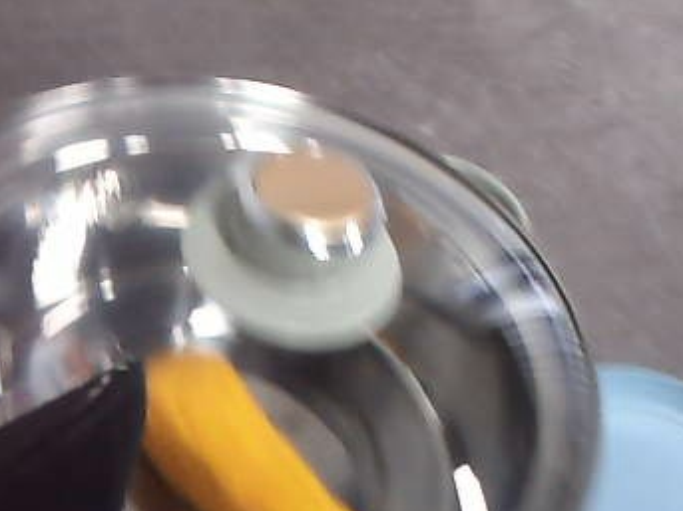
left or right the yellow corn: left
distance, fingertips to the lid (cm): 24.6
TCP to the yellow corn along tool axis (cm): 14.4
